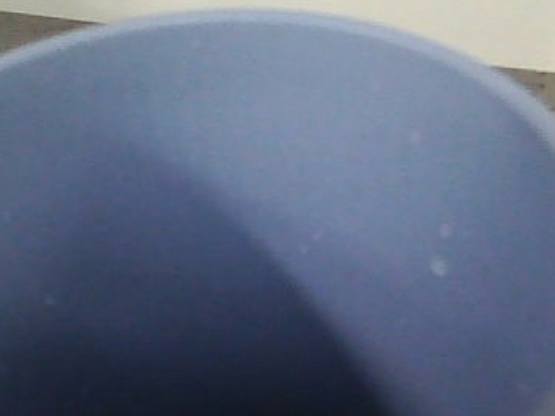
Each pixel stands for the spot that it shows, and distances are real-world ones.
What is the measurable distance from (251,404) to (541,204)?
2.64 inches

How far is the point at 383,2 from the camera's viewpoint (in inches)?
12.29

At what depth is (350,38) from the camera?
0.103 metres

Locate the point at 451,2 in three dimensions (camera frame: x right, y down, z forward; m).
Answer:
(0.068, -0.080, 0.304)

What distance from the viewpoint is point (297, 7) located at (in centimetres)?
32.5

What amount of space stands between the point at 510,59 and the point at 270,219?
0.224m

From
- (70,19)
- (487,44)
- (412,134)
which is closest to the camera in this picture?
(412,134)

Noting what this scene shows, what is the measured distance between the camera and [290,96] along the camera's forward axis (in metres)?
0.109

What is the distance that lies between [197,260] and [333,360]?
1.10 inches

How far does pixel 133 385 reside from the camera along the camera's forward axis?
0.409 ft

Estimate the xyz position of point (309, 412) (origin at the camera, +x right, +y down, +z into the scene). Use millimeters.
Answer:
(6, 35, 136)

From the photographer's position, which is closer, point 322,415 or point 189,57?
point 189,57

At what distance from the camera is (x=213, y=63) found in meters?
0.108

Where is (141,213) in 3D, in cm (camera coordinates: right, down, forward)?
(-2.0, 0.1, 11.3)

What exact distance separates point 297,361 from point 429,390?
2.5 centimetres

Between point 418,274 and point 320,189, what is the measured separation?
0.018 meters

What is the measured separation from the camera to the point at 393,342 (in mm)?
117

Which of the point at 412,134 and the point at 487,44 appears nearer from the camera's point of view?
the point at 412,134

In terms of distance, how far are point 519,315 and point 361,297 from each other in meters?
0.028

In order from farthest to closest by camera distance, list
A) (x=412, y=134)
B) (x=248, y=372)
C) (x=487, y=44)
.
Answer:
(x=487, y=44) > (x=248, y=372) > (x=412, y=134)

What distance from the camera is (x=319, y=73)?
10.6 cm

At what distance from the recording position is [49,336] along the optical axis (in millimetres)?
109

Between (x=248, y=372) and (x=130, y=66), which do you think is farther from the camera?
(x=248, y=372)
